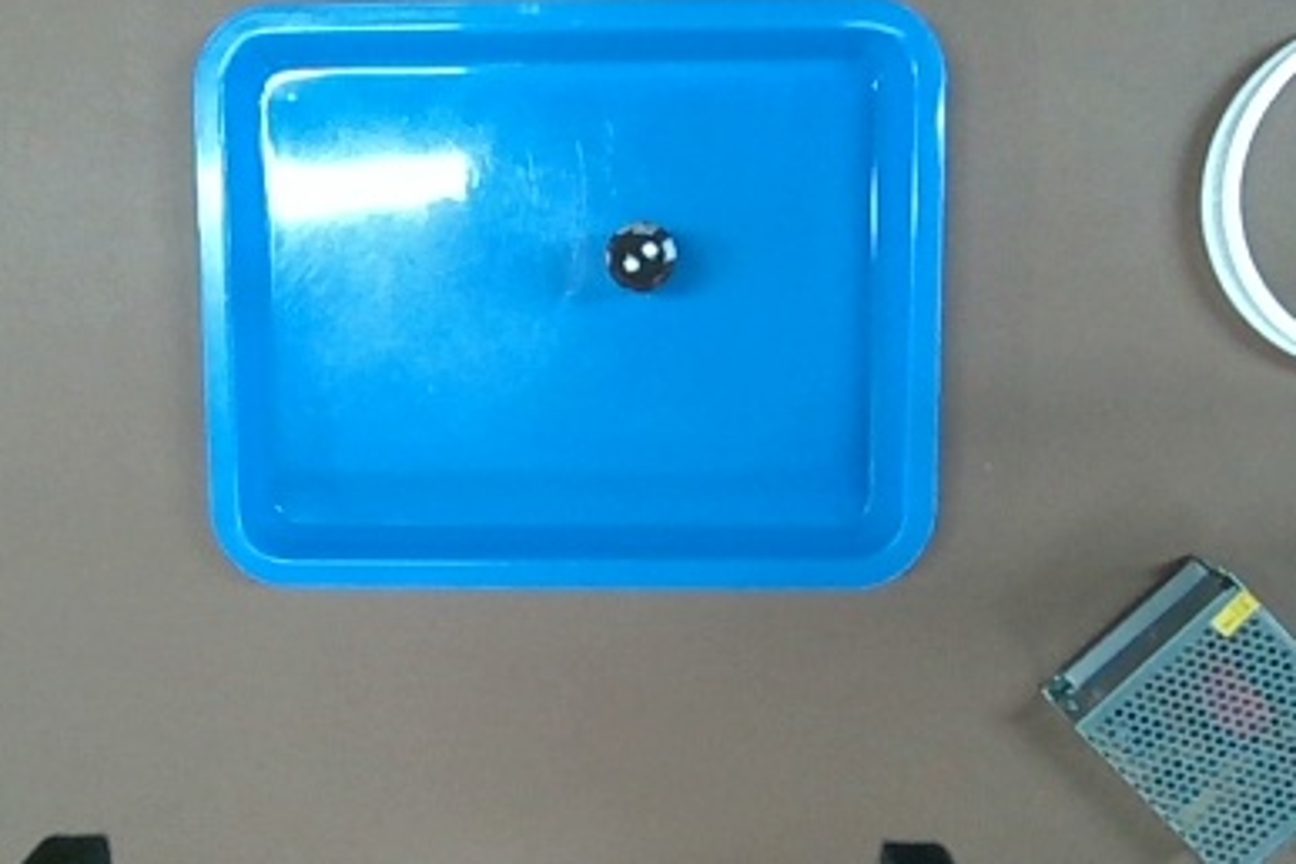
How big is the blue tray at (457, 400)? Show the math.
True size ≈ 33.3 cm
Edges: (205, 293), (939, 293)
Size in the image = 939 - 205 = 734 px
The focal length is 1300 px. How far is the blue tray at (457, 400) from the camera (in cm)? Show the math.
Depth = focal length · true size / size in the image = 1300 · 33.3 / 734 = 59.0 cm
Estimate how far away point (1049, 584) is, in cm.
62.6
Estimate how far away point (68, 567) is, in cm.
63.9
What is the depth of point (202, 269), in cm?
59.6
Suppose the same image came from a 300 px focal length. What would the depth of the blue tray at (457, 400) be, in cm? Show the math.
Depth = focal length · true size / size in the image = 300 · 33.3 / 734 = 13.6 cm
